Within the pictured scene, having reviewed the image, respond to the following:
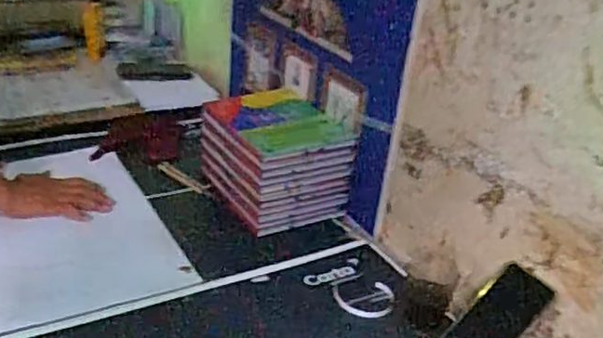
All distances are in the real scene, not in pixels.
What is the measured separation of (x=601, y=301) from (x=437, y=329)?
204mm

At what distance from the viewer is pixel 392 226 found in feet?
3.36

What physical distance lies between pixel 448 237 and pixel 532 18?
309 millimetres

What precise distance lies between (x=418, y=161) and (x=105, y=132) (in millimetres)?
669

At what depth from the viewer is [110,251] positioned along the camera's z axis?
38.13 inches

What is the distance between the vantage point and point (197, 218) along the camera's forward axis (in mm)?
1176

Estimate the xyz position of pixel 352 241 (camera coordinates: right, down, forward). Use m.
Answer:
(0.081, 0.120, 1.038)

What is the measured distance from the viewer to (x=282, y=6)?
123.1 centimetres

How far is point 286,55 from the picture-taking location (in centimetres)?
121.6

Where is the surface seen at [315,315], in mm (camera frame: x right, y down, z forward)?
(20, 204, 880)

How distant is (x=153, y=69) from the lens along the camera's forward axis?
1530 mm

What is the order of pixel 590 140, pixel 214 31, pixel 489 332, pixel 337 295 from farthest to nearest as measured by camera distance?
pixel 214 31
pixel 337 295
pixel 489 332
pixel 590 140

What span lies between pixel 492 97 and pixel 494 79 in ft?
0.07

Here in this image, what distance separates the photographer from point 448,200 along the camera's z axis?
2.992 feet

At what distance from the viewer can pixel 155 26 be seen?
1650mm

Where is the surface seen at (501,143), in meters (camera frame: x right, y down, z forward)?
(0.245, -0.029, 0.812)

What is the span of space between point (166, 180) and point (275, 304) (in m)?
0.41

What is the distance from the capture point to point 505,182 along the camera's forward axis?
81.3 cm

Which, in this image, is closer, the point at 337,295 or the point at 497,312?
the point at 497,312

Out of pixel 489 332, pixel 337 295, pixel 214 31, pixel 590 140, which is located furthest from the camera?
pixel 214 31

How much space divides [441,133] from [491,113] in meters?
0.10
